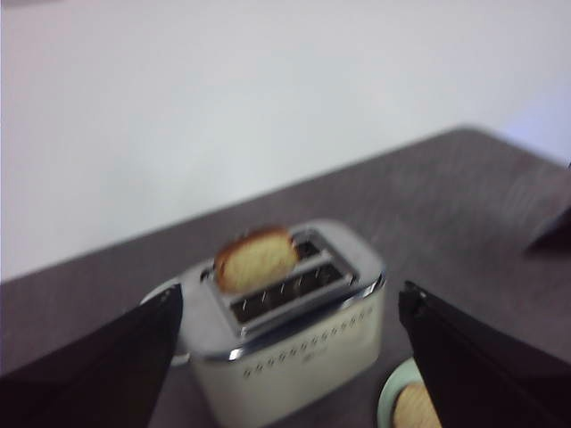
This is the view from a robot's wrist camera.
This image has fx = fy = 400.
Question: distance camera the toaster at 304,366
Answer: 47.6 cm from the camera.

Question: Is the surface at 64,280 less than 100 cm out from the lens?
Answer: Yes

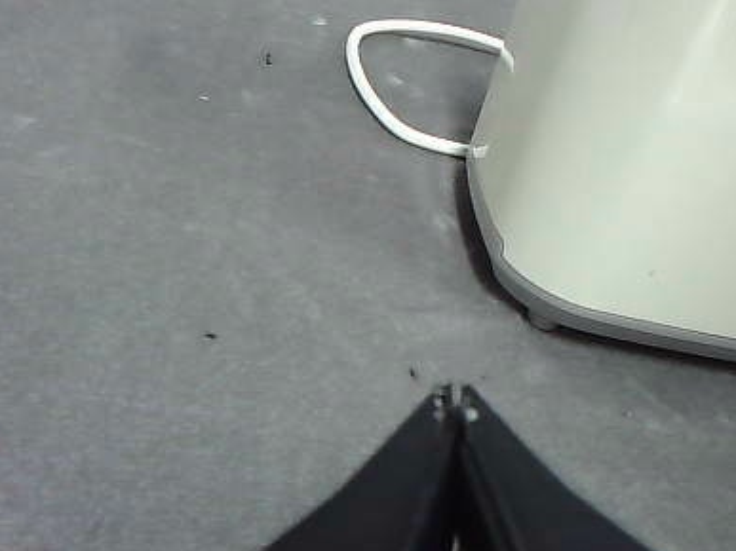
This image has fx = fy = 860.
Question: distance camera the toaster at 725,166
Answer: 29.4 cm from the camera.

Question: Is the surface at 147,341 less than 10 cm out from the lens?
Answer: No

